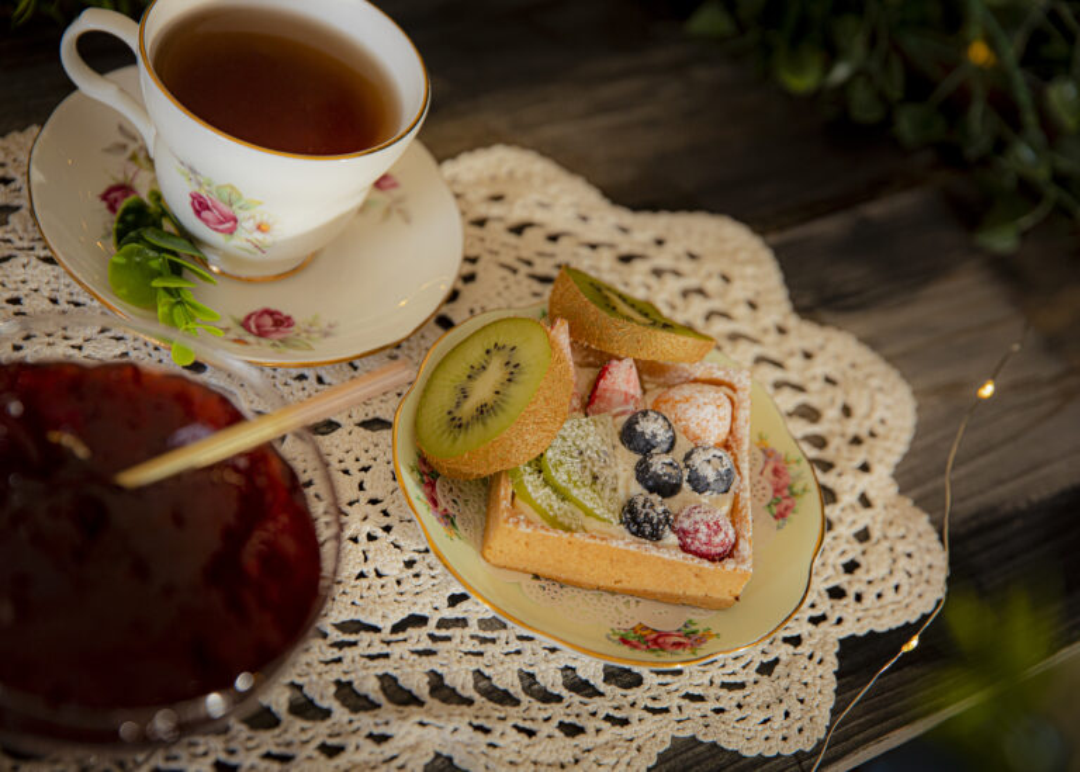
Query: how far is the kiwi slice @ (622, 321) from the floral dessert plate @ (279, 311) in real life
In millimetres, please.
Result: 108 mm
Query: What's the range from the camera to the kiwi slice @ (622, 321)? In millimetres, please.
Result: 415 mm
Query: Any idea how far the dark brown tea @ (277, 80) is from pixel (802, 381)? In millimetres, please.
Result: 210 mm
